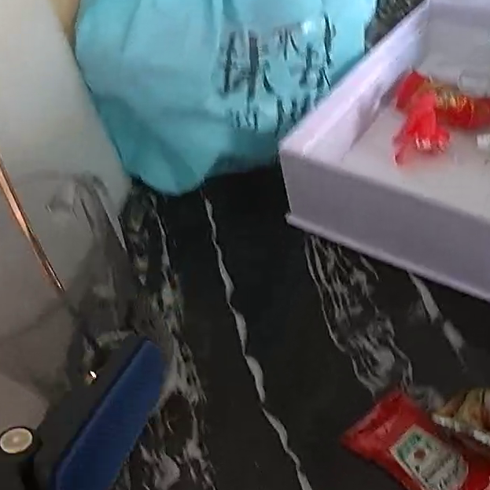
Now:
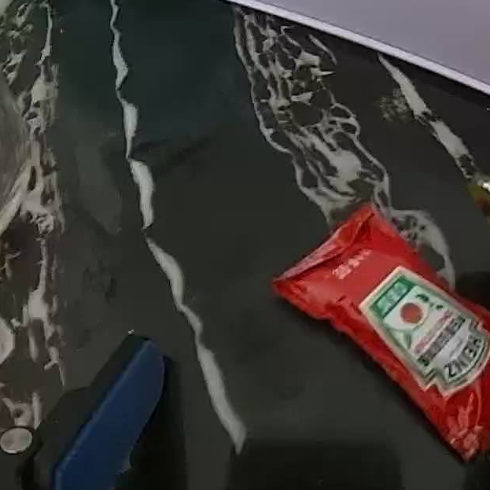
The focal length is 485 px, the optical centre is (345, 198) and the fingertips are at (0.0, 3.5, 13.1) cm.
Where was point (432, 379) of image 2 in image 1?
out of view
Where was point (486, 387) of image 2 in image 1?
out of view
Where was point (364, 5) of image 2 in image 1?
[393, 241]
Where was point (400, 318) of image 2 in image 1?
[413, 458]
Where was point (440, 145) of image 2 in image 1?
[446, 341]
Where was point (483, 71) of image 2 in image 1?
[480, 284]
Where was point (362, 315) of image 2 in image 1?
[392, 456]
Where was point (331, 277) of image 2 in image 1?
[374, 434]
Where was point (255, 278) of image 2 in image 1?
[330, 432]
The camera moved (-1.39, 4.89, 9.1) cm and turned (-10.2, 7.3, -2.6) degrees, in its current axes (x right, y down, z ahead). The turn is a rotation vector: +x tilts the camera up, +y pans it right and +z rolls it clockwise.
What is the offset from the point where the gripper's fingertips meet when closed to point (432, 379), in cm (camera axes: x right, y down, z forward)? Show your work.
In image 1: out of view, so can't triangulate
Depth ≈ 11.2 cm
Right of the camera ≈ 2.1 cm
Down from the camera ≈ 4.5 cm
Offset = (right, down, depth) - fingertips = (2.1, 4.5, 11.2) - (0.0, 3.5, 13.1) = (2.1, 1.0, -1.9) cm
Between the fingers? maybe
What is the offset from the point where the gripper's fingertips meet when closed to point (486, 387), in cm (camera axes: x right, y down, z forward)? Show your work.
In image 1: out of view, so can't triangulate
Depth ≈ 11.2 cm
Right of the camera ≈ 3.5 cm
Down from the camera ≈ 4.8 cm
Offset = (right, down, depth) - fingertips = (3.5, 4.8, 11.2) - (0.0, 3.5, 13.1) = (3.5, 1.3, -1.9) cm
Between the fingers? maybe
